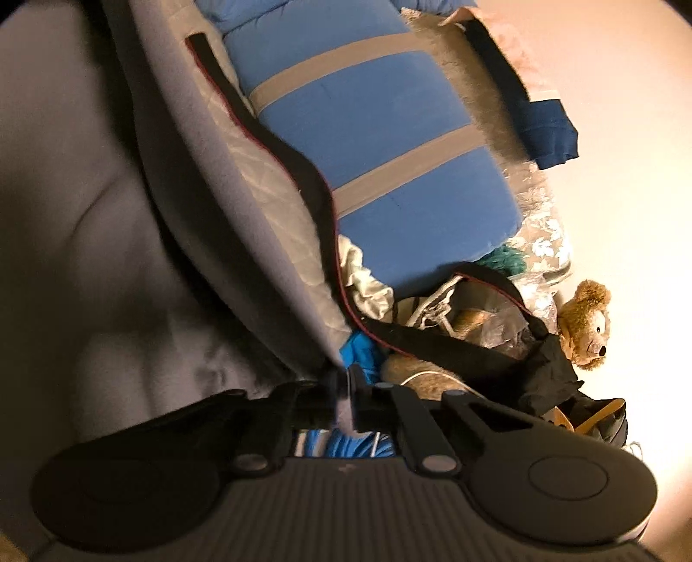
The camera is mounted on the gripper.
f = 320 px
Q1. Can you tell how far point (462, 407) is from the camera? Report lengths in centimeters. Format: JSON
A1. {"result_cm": 7.6}

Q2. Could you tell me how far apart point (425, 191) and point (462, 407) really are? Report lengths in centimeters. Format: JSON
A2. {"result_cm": 44.4}

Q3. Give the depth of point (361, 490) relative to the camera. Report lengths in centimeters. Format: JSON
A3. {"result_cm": 4.9}

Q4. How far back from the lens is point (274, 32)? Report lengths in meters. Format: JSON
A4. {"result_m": 0.406}

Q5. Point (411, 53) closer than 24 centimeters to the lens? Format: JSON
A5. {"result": false}

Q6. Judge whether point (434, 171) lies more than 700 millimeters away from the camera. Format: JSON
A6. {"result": false}

